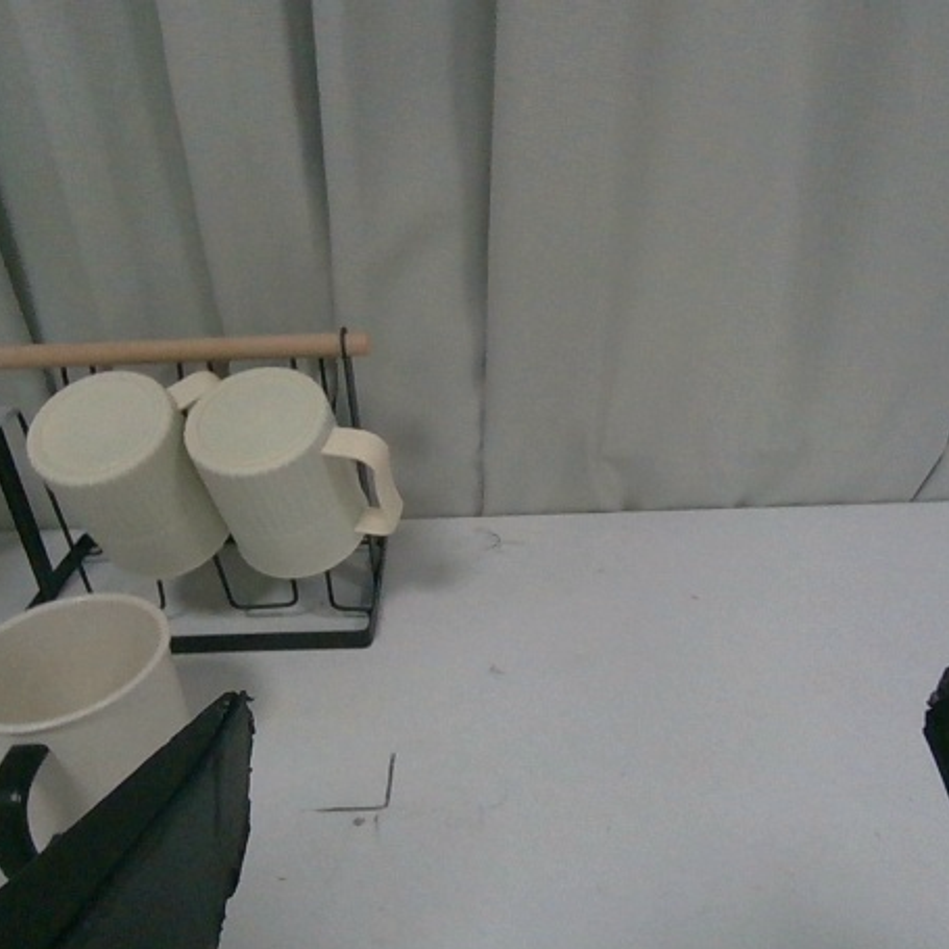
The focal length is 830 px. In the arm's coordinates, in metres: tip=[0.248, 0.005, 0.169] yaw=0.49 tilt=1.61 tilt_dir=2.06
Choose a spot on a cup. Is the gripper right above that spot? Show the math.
Cup: pixel (272, 457)
Where the gripper would land: below the image
Gap right in the image ≈ -0.118 m
Gap up in the image ≈ 0.294 m
Image right, in the arm's axes = (cos(yaw), sin(yaw)) = (cos(0.49), sin(0.49)) = (0.882, 0.471)
Image up, in the arm's axes = (-sin(yaw), cos(yaw)) = (-0.471, 0.882)
Move = gap right × image right + gap up × image up = -0.118 × (0.882, 0.471) + 0.294 × (-0.471, 0.882) = (-0.243, 0.204) m
Goal = tip + move = (0.248, 0.005) + (-0.243, 0.204) = (0.005, 0.209) m
Length of the move = √((-0.243)² + 0.204²) = 0.317 m
Lined up (within 0.02 m)? 0.317 ≥ 0.02, so no
